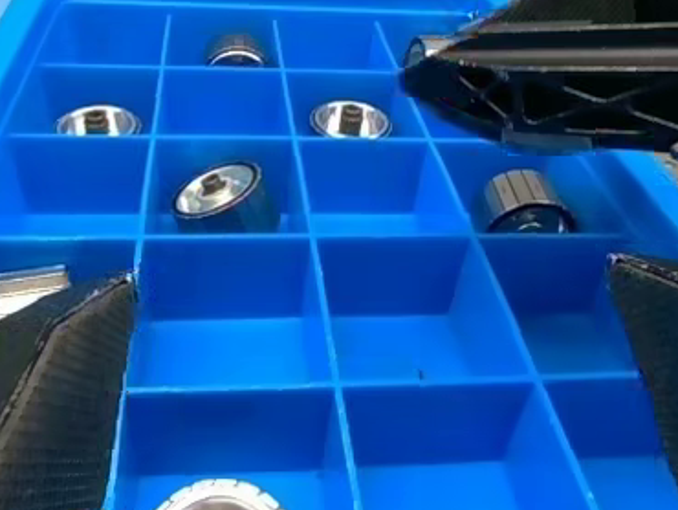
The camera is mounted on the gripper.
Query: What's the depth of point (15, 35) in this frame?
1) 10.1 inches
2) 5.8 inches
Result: 1) 10.1 inches
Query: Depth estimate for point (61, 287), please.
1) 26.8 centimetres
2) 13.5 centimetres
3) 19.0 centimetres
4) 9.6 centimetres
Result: 3) 19.0 centimetres
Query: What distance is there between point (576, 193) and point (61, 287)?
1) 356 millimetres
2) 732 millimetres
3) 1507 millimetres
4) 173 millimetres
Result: 4) 173 millimetres
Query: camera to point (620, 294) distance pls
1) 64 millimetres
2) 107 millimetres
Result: 2) 107 millimetres
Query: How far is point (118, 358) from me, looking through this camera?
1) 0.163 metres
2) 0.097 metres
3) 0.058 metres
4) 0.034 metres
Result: 2) 0.097 metres
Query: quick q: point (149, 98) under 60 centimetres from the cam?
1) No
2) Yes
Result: 2) Yes
